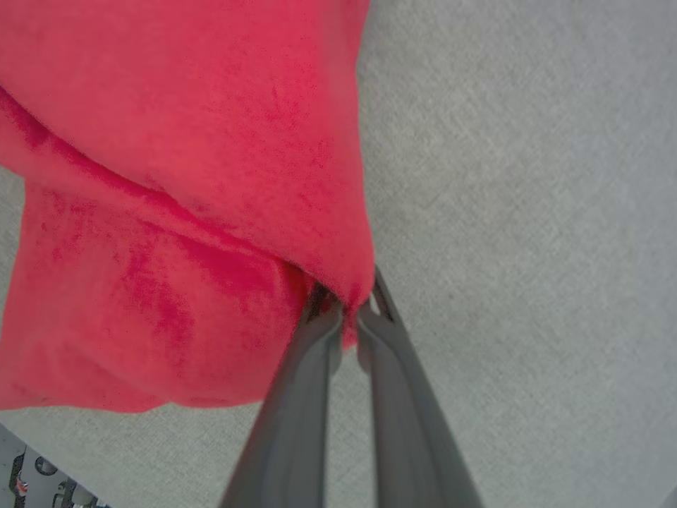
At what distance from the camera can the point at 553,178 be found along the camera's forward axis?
0.622ft

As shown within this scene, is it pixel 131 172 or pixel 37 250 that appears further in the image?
pixel 37 250

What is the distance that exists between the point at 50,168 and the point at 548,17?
10.02 inches

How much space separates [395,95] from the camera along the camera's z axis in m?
0.169

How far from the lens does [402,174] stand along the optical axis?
0.568 feet

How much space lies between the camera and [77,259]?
14.2 centimetres

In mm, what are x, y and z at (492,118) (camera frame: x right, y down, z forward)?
(82, -72, 179)

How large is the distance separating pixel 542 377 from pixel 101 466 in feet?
0.833

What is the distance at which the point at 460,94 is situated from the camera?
175 millimetres

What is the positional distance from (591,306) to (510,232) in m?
0.076

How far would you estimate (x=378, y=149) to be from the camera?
0.170 m

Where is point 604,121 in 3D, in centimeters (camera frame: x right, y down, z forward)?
(15.7, -7.9, 19.4)

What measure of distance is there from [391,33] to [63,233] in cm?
17.7

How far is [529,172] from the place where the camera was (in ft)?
0.612

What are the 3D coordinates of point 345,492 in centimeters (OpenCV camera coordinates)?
(0.4, 13.3, 19.0)

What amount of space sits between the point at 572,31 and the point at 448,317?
178mm

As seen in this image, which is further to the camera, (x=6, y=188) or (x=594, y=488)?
(x=594, y=488)

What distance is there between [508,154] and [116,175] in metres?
0.187

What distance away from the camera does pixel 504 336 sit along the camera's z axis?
0.643ft

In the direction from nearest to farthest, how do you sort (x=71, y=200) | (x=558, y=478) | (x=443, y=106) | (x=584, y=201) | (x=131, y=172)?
(x=131, y=172) < (x=71, y=200) < (x=443, y=106) < (x=584, y=201) < (x=558, y=478)

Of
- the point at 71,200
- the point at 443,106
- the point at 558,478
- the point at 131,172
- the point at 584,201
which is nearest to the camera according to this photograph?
the point at 131,172

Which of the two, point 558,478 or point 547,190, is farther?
point 558,478

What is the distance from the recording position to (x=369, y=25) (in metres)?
0.162
